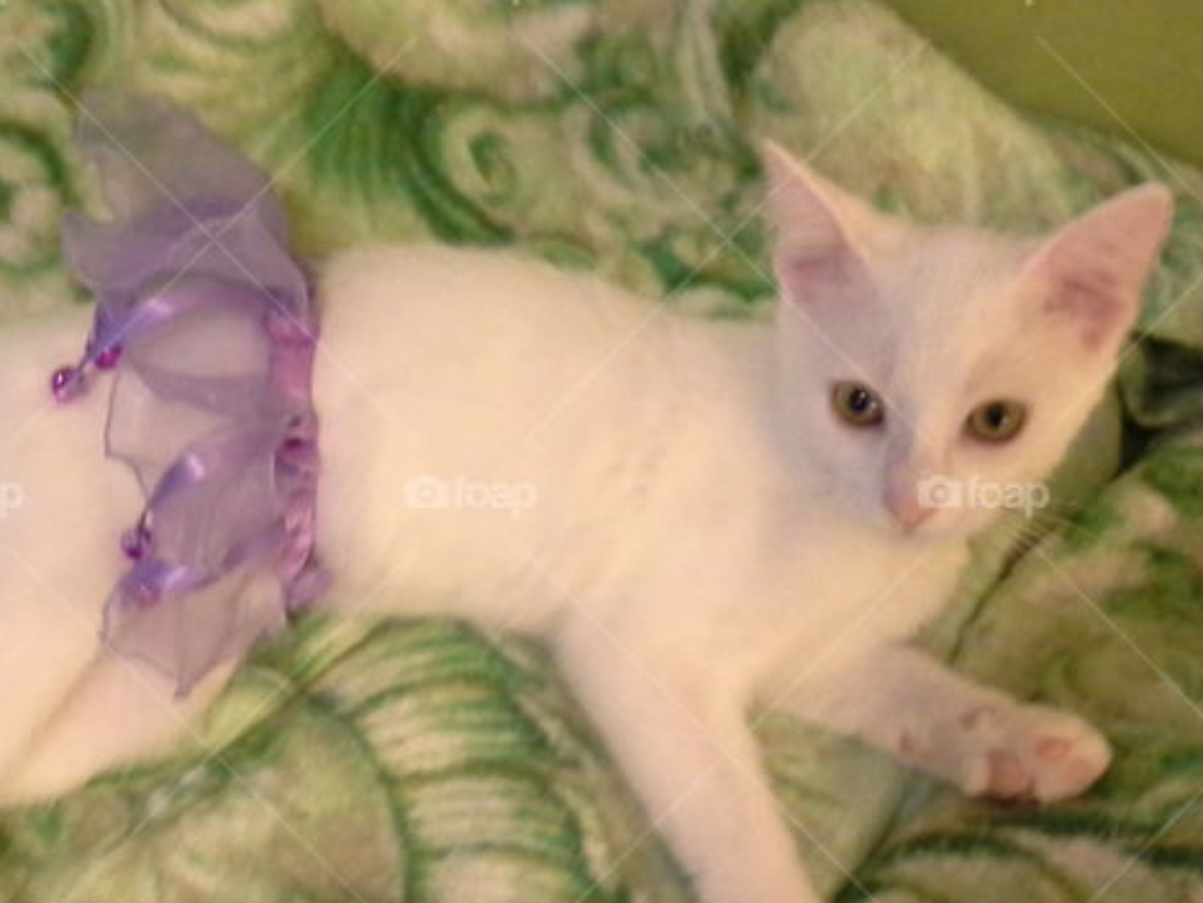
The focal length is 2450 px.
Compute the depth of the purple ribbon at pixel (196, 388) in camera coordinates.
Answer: The camera is 62.0 centimeters from the purple ribbon at pixel (196, 388).
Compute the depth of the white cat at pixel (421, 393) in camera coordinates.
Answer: The camera is 65.4 centimeters from the white cat at pixel (421, 393).
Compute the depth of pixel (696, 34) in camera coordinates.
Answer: The camera is 74.5 centimeters from pixel (696, 34).
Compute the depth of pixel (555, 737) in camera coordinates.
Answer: The camera is 67.8 centimeters from pixel (555, 737).
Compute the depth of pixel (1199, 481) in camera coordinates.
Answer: The camera is 70.3 centimeters from pixel (1199, 481).
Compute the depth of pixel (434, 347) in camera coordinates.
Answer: The camera is 65.5 centimeters from pixel (434, 347).
